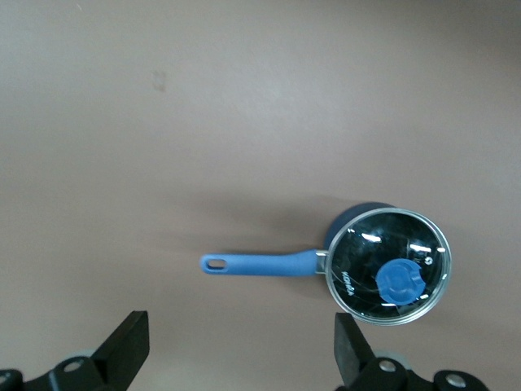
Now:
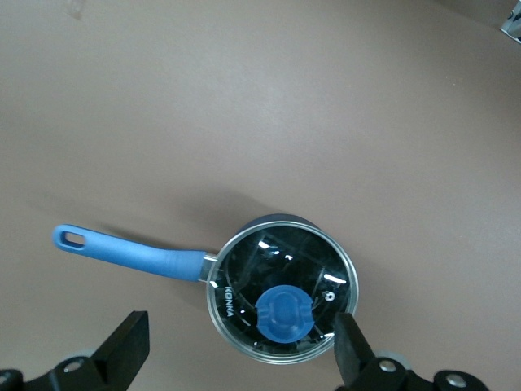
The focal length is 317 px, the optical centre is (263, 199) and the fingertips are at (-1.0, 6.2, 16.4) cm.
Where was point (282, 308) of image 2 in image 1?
[396, 278]
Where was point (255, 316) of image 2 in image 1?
[371, 290]
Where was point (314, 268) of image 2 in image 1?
[411, 241]
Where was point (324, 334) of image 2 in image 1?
[432, 290]
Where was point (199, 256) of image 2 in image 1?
[312, 253]
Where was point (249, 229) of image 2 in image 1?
[349, 223]
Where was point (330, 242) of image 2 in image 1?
[418, 218]
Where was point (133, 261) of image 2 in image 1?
[266, 270]
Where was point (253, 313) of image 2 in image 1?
[362, 289]
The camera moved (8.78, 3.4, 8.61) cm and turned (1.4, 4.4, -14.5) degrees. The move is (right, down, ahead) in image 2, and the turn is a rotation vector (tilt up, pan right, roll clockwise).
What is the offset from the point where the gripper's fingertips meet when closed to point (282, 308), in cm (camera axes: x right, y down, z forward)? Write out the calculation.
Match in image 1: (396, 278)
Lens distortion: small
Corrected for the turn = (396, 278) rotated by (-1.4, -4.4, 14.5) degrees = (345, 311)
Disparity in x = 345 - 282 = 63 px
Pixels from centre = 345 - 263 = 82 px
Depth = (focal length * move right - pixels from centre * move ahead) / disparity = (317 * 8.78 - 82 * 8.61) / 63 = (2783.26 - 706.02) / 63 = 2077.24 / 63 = 33.0 cm
Right of the camera = (x - centre x) * depth / focal length = (282 - 263) * 33.0 / 317 = 2.0 cm
Down from the camera = (y - centre y) * depth / focal length = (308 - 199) * 33.0 / 317 = 11.3 cm
From the fingertips = (right, down, depth) - fingertips = (2.0, 11.3, 33.0) - (-1.0, 6.2, 16.4) = (3.0, 5.1, 16.6) cm
Between the fingers? no
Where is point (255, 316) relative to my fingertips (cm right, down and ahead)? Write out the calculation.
Match in image 1: (371, 290)
Lens distortion: small
Corrected for the turn = (371, 290) rotated by (-1.4, -4.4, 14.5) degrees = (319, 317)
Disparity in x = 319 - 255 = 64 px
Pixels from centre = 319 - 263 = 56 px
Depth = (focal length * move right - pixels from centre * move ahead) / disparity = (317 * 8.78 - 56 * 8.61) / 64 = (2783.26 - 482.16) / 64 = 2301.1 / 64 = 36.0 cm
Right of the camera ~ -0.9 cm
Down from the camera ~ 13.4 cm
From the fingertips = (right, down, depth) - fingertips = (-0.9, 13.4, 36.0) - (-1.0, 6.2, 16.4) = (0.1, 7.2, 19.6) cm
Between the fingers? no
